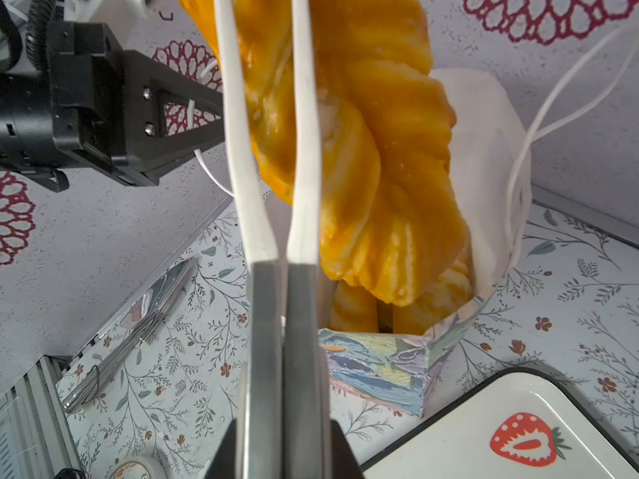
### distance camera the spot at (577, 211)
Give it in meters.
0.480 meters

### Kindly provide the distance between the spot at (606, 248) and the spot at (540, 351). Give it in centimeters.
15.3 centimeters

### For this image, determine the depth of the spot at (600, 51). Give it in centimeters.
37.9 centimeters

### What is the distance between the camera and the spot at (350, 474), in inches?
2.9 inches

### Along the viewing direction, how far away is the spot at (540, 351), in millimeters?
401 millimeters

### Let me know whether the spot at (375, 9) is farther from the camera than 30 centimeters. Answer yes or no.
no

